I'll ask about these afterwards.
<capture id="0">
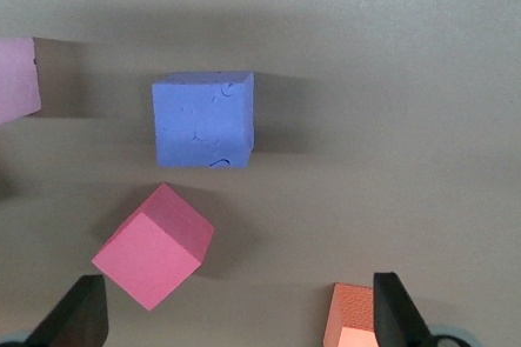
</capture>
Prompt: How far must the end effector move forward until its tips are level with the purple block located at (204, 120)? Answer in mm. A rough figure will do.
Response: 150mm

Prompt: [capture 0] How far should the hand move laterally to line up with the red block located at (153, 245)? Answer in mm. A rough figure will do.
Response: left by 73mm

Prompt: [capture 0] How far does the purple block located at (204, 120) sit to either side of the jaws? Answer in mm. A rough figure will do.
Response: left by 33mm

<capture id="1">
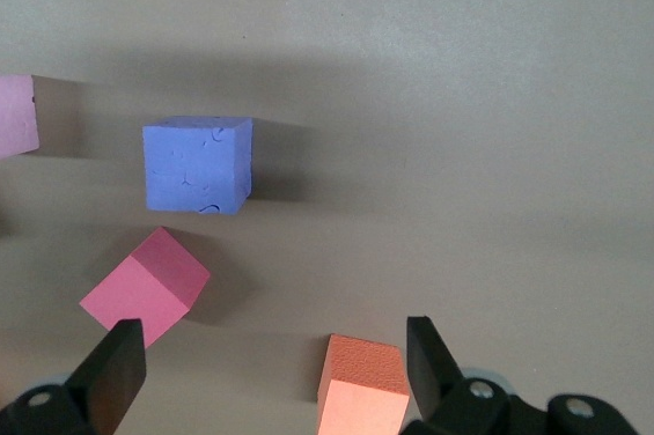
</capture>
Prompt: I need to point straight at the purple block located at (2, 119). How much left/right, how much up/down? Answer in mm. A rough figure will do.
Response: left by 206mm; up by 71mm

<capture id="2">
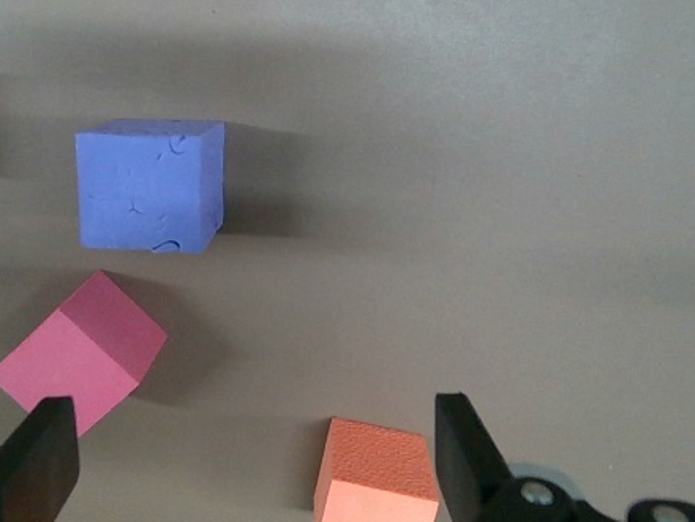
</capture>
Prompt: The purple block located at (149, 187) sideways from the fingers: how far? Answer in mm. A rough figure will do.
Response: left by 60mm

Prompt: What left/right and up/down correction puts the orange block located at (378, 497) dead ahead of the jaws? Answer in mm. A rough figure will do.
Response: right by 56mm; down by 129mm

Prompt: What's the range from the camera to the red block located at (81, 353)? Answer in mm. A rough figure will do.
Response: 321mm

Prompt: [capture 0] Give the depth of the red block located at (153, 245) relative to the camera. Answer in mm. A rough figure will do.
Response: 330mm

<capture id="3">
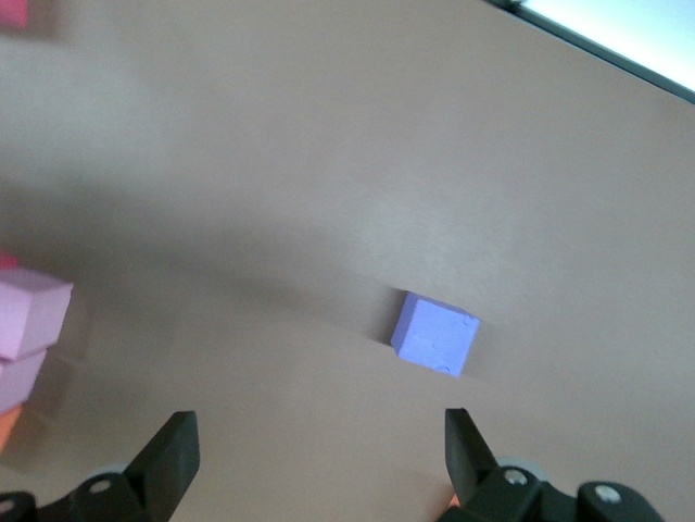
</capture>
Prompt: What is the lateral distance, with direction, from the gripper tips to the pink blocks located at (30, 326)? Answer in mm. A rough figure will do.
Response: left by 283mm

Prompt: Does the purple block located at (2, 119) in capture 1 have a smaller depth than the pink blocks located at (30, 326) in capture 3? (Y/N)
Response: Y

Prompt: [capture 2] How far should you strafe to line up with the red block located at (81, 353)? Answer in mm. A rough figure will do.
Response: left by 101mm

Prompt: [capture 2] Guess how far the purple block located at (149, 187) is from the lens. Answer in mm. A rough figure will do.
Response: 298mm

